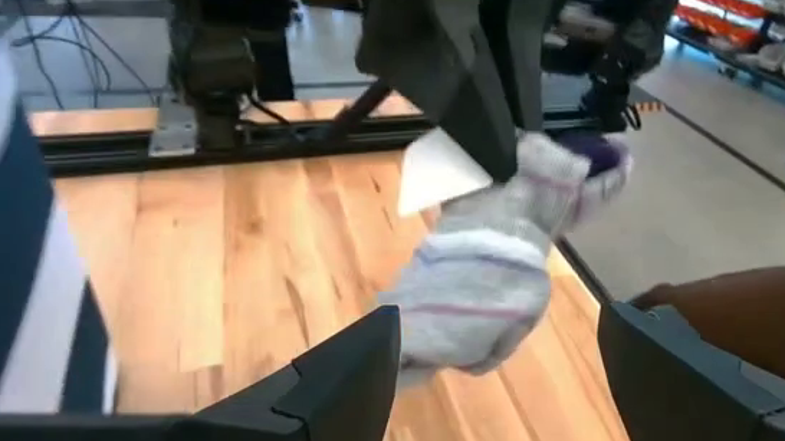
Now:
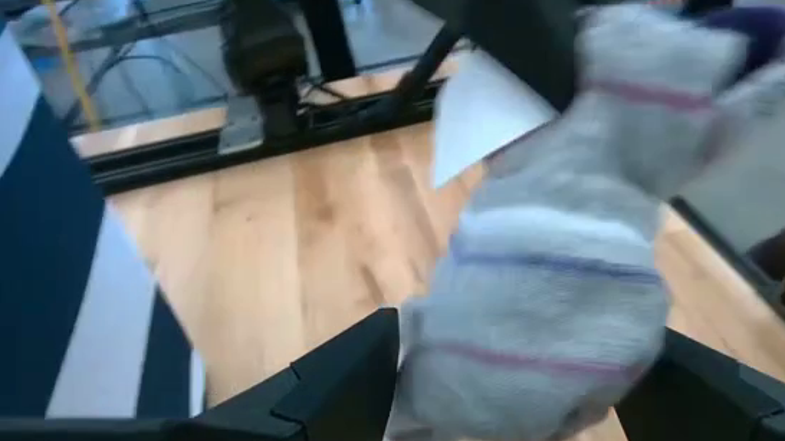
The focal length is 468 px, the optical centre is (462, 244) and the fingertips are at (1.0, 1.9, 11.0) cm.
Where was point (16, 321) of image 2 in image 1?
out of view
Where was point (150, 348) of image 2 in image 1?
[78, 340]
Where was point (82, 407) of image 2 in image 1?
[20, 402]
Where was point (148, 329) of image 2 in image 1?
[78, 322]
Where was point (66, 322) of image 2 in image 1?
[13, 314]
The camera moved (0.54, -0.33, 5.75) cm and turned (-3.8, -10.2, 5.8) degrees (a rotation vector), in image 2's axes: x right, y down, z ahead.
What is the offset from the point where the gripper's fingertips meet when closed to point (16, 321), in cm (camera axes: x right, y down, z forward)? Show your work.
Same point in image 1: out of view, so can't triangulate
Depth by eye: about 16.6 cm
Right of the camera: about -16.1 cm
Down from the camera: about 2.8 cm
From the fingertips = (right, down, depth) - fingertips = (-16.1, 2.8, 16.6) - (1.0, 1.9, 11.0) = (-17.1, 0.9, 5.6) cm
Would the fingertips close on that exact spot? no
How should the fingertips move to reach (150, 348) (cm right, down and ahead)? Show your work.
Same point in image 1: (78, 340)
Lens distortion: small
Without the rotation = (78, 340) rotated by (3.8, 10.2, -5.8) degrees = (213, 329)
Parallax in x = 213 - 150 = 63 px
Pixels from centre = 213 - 462 = -249 px
Depth = (focal length * move right - pixels from centre * move ahead) / parallax = (468 * 0.54 - (-249) * 5.75) / 63 = (252.72 - (-1431.75)) / 63 = 1684.47 / 63 = 26.7 cm
Right of the camera: about -18.1 cm
Down from the camera: about 6.0 cm
From the fingertips = (right, down, depth) - fingertips = (-18.1, 6.0, 26.7) - (1.0, 1.9, 11.0) = (-19.1, 4.1, 15.7) cm
Would the fingertips close on that exact spot? no
